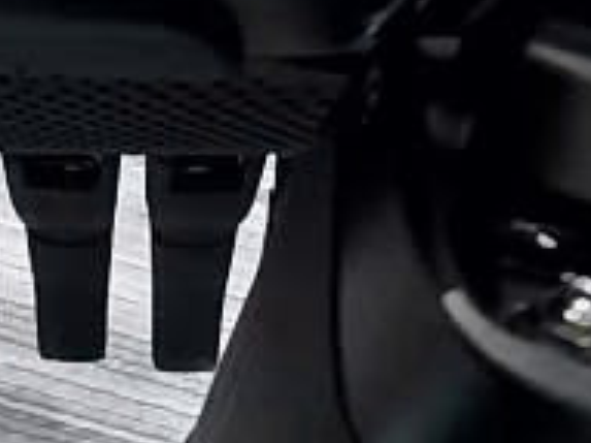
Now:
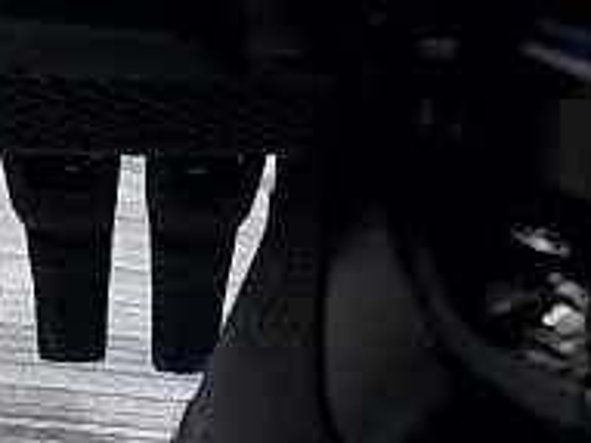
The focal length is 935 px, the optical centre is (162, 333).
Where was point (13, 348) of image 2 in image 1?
hidden
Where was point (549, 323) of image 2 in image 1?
on the gripper
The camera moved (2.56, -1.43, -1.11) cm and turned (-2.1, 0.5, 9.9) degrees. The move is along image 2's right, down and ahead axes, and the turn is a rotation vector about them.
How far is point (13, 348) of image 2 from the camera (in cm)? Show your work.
In image 1: hidden, so can't triangulate
Depth by eye ≈ 55.1 cm
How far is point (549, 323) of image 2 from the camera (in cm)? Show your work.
In image 1: it moves with the camera, so can't triangulate
Depth by eye ≈ 5.6 cm
